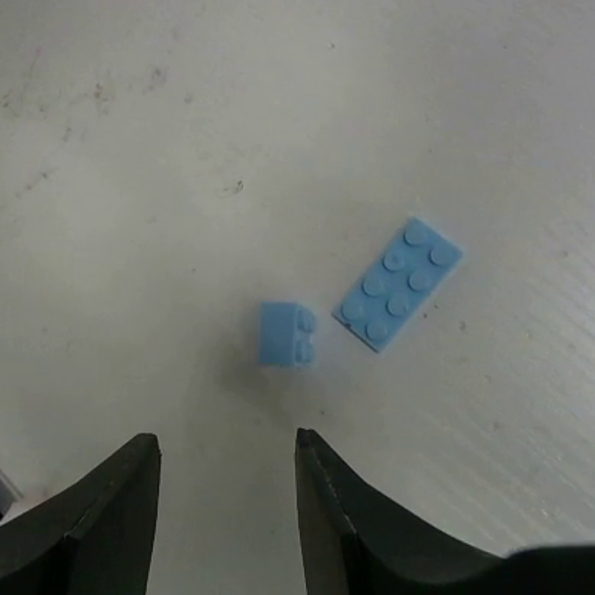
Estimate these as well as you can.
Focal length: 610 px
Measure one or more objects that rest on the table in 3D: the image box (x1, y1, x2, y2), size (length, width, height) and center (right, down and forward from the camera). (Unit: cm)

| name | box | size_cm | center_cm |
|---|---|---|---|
| blue lego brick | [258, 303, 317, 367] | [1.5, 1.1, 1.5] | [-0.1, 1.0, 15.5] |

